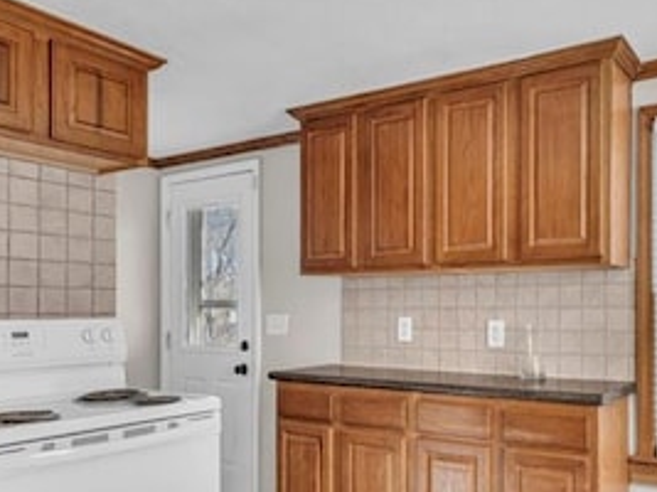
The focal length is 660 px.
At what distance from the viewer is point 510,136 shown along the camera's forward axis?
9.05ft

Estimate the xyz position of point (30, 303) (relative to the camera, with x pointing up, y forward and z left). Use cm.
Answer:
(-25, 286, 114)

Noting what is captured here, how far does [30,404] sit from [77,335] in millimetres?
350

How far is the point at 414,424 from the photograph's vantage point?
9.00 ft

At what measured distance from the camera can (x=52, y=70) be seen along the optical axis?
8.79ft

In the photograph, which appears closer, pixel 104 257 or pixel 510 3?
pixel 510 3

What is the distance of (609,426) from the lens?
7.78 ft

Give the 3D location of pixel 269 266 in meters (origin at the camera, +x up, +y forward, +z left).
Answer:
(-0.14, 4.10, 0.32)

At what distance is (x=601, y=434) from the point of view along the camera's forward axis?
7.46 feet

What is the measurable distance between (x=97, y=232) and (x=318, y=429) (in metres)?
1.30

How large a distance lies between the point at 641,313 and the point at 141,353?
3.25m

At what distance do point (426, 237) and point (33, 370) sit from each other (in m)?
1.65

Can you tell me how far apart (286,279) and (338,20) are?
184 centimetres

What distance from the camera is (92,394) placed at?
264 cm

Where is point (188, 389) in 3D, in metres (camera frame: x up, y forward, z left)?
(-0.96, 4.45, 0.87)

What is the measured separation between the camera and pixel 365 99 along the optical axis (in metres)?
3.25

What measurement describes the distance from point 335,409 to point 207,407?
0.73 meters

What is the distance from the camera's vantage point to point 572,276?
9.31 feet

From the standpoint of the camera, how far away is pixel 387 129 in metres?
3.18

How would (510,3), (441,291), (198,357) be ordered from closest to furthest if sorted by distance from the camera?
(510,3) → (441,291) → (198,357)

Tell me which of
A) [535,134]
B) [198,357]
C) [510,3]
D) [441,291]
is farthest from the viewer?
[198,357]

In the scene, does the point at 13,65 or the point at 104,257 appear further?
the point at 104,257

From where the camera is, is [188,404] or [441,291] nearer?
[188,404]
